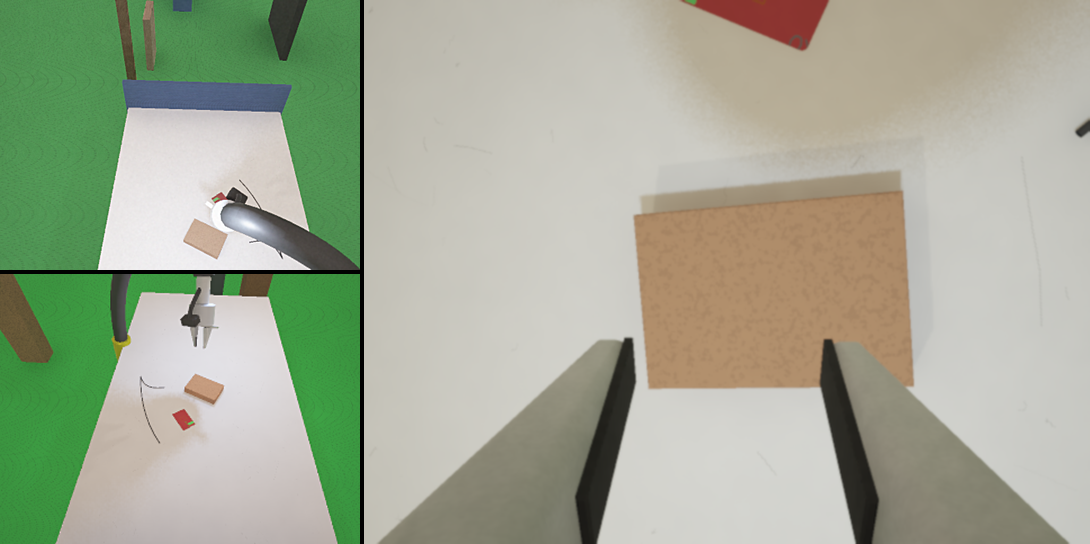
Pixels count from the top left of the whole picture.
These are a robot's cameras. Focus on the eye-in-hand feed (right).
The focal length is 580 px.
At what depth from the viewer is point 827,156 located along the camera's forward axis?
30.0 centimetres

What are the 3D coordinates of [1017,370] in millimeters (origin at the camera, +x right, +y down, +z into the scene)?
(143, 49, 286)

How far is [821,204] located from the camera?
0.28 meters

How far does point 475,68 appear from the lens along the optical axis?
13.65 inches

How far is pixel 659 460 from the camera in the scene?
0.34 meters

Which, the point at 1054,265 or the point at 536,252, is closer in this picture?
the point at 1054,265

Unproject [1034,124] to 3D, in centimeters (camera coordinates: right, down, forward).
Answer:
(14.5, -7.0, 27.5)

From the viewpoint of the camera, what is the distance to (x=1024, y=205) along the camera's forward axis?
0.915 feet

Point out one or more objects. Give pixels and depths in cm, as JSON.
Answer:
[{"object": "box", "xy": [772, 290], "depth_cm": 28.5}]

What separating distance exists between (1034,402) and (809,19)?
0.725 ft

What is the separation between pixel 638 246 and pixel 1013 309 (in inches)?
7.46

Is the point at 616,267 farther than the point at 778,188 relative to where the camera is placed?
Yes

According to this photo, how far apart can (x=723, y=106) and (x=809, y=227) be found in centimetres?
8.6

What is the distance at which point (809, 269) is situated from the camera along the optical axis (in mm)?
280

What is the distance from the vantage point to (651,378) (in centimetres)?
30.5

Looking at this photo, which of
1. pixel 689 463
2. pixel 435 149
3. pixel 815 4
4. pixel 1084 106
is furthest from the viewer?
pixel 435 149

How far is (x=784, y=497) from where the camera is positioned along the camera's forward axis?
0.32 meters

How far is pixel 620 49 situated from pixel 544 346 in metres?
0.18
